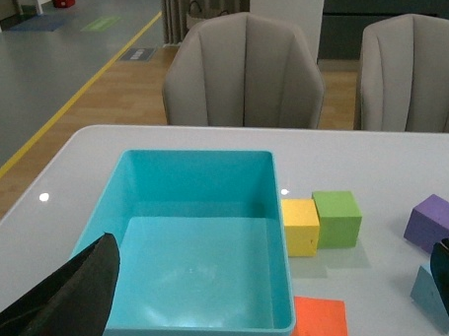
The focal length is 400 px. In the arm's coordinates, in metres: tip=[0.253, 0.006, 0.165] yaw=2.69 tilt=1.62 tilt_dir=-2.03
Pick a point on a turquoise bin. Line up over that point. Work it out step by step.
Turquoise bin: pixel (202, 308)
Spot straight below the gripper: below the image
Error right in the image ≈ -0.040 m
Error up in the image ≈ 0.273 m
Image right, in the arm's axes = (cos(yaw), sin(yaw)) = (cos(2.69), sin(2.69)) = (-0.900, 0.436)
Image up, in the arm's axes = (-sin(yaw), cos(yaw)) = (-0.436, -0.900)
Move = error right × image right + error up × image up = -0.040 × (-0.900, 0.436) + 0.273 × (-0.436, -0.900) = (-0.083, -0.263) m
Target = tip + move = (0.253, 0.006) + (-0.083, -0.263) = (0.170, -0.257) m
Distance to move = √((-0.083)² + (-0.263)²) = 0.276 m
Lined up already (within 0.02 m)? 0.276 ≥ 0.02, so no
